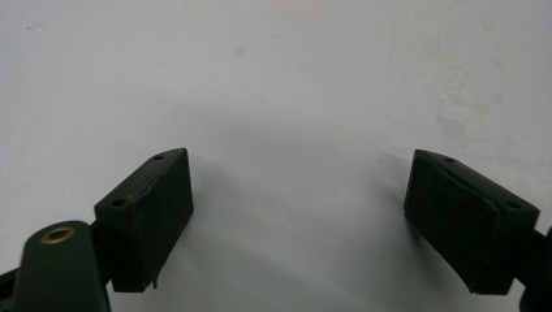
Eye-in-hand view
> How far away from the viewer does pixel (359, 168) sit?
Around 0.117 meters
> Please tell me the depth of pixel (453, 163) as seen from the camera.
Around 0.082 meters
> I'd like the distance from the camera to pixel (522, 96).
Around 0.135 meters
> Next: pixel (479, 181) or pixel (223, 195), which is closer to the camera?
Pixel (479, 181)
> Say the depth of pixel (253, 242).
Around 0.105 meters
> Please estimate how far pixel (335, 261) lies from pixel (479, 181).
Around 0.054 meters
